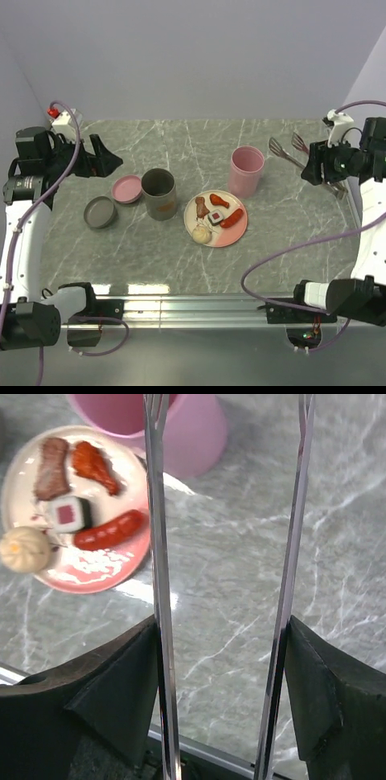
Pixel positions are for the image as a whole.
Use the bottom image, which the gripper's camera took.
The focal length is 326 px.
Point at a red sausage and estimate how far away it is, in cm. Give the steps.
Location: (111, 531)
Edge pixels: (107, 522), (117, 545)
Span in the image = sqrt((117 - 107)^2 + (545 - 522)^2) = 25 px
Real span: about 3.0 cm
Distance = focal length * real span / span in the image = 326 * 3.0 / 25 = 39.1 cm
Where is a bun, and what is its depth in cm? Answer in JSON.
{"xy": [24, 549], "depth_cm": 39.3}
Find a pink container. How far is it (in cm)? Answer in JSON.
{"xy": [191, 426], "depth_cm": 27.8}
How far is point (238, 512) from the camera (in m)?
0.397
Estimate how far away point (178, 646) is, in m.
0.427
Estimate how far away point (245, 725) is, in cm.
42.8
